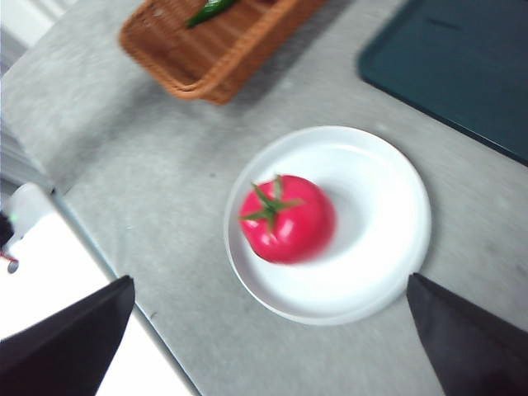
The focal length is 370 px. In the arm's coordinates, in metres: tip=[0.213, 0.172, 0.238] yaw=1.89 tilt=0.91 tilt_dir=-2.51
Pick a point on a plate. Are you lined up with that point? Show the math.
Plate: pixel (376, 191)
Spot straight below the gripper: (367, 348)
Gap right in the picture ≈ 0.026 m
Gap up in the picture ≈ 0.132 m
Picture right, in the arm's axes = (cos(yaw), sin(yaw)) = (cos(1.89), sin(1.89)) = (-0.314, 0.949)
Picture up, in the arm's axes = (-sin(yaw), cos(yaw)) = (-0.949, -0.314)
Move = gap right × picture right + gap up × picture up = 0.026 × (-0.314, 0.949) + 0.132 × (-0.949, -0.314) = (-0.133, -0.017) m
Target = tip + move = (0.213, 0.172) + (-0.133, -0.017) = (0.080, 0.155) m
Distance to move = √((-0.133)² + (-0.017)²) = 0.134 m
Lined up (within 0.02 m)? 0.134 ≥ 0.02, so no
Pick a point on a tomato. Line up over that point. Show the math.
Tomato: pixel (286, 219)
Spot straight below the gripper: (367, 348)
Gap right in the picture ≈ -0.041 m
Gap up in the picture ≈ 0.089 m
Picture right, in the arm's axes = (cos(yaw), sin(yaw)) = (cos(1.89), sin(1.89)) = (-0.314, 0.949)
Picture up, in the arm's axes = (-sin(yaw), cos(yaw)) = (-0.949, -0.314)
Move = gap right × picture right + gap up × picture up = -0.041 × (-0.314, 0.949) + 0.089 × (-0.949, -0.314) = (-0.072, -0.067) m
Target = tip + move = (0.213, 0.172) + (-0.072, -0.067) = (0.141, 0.105) m
Distance to move = √((-0.072)² + (-0.067)²) = 0.098 m
Lined up before moving (within 0.02 m)? 0.098 ≥ 0.02, so no
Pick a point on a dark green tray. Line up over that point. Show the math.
Dark green tray: pixel (450, 57)
Spot straight below the gripper: (367, 348)
Gap right in the picture ≈ 0.112 m
Gap up in the picture ≈ 0.261 m
Picture right, in the arm's axes = (cos(yaw), sin(yaw)) = (cos(1.89), sin(1.89)) = (-0.314, 0.949)
Picture up, in the arm's axes = (-sin(yaw), cos(yaw)) = (-0.949, -0.314)
Move = gap right × picture right + gap up × picture up = 0.112 × (-0.314, 0.949) + 0.261 × (-0.949, -0.314) = (-0.283, 0.024) m
Target = tip + move = (0.213, 0.172) + (-0.283, 0.024) = (-0.070, 0.196) m
Distance to move = √((-0.283)² + 0.024²) = 0.284 m
Lined up before moving (within 0.02 m)? 0.284 ≥ 0.02, so no
